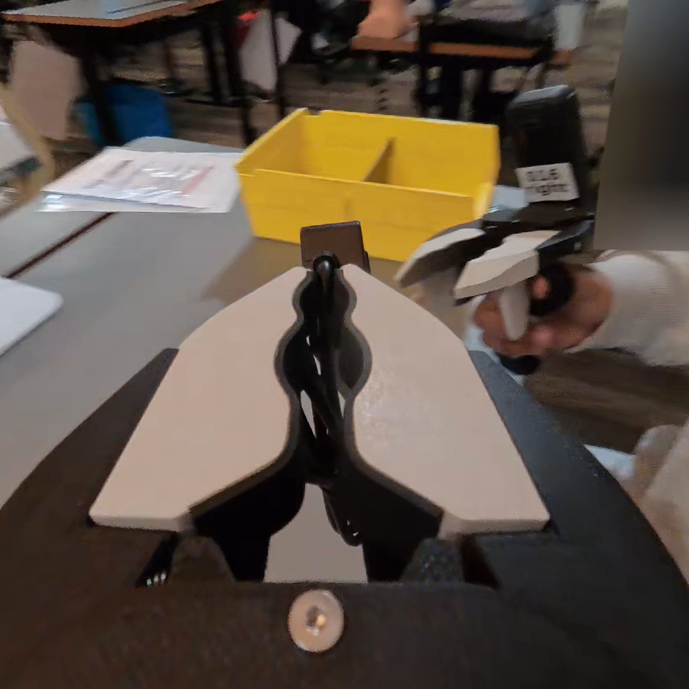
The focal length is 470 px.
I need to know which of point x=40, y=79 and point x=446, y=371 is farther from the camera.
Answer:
Point x=40, y=79
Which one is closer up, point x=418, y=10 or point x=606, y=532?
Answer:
Point x=606, y=532
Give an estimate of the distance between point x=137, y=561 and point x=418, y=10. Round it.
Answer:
2.1 meters
